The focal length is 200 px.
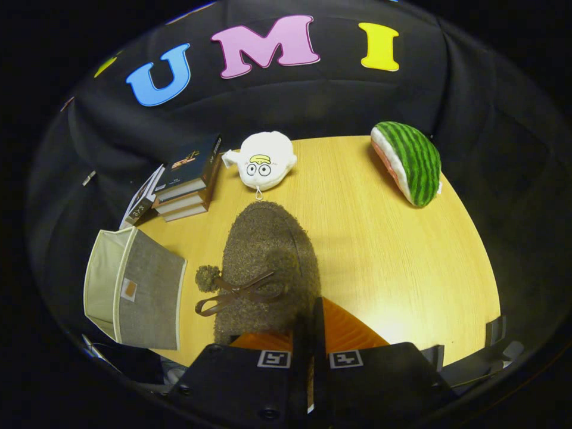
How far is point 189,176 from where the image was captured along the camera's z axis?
1.458 ft

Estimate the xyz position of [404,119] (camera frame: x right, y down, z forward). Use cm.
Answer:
(50.2, -49.8, 65.3)

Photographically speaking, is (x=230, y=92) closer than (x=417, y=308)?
No

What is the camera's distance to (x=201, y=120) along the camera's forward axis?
647 millimetres

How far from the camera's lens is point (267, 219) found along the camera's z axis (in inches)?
6.44

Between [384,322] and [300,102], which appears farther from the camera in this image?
[300,102]

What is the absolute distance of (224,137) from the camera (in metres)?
0.728

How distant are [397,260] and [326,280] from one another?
147mm

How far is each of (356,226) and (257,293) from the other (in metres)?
0.323

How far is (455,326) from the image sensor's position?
19.7cm

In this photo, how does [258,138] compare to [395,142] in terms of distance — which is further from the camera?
[258,138]

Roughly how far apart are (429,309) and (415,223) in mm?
220

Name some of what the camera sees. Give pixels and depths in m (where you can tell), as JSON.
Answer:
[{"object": "wooden table", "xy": [402, 263], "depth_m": 0.317}, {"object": "white plush toy", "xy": [263, 159], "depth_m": 0.460}, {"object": "beige panel", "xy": [104, 277]}, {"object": "storage box", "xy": [150, 295]}, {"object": "watermelon-slice plush", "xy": [409, 160], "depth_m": 0.349}, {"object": "brown fuzzy shoe", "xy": [269, 255], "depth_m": 0.139}]

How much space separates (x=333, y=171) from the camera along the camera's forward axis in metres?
0.519

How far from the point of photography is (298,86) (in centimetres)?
55.9

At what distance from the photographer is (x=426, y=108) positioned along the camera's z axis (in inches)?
22.74

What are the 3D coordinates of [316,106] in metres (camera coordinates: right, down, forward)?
(0.099, -0.471, 0.628)

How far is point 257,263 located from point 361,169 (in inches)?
18.61
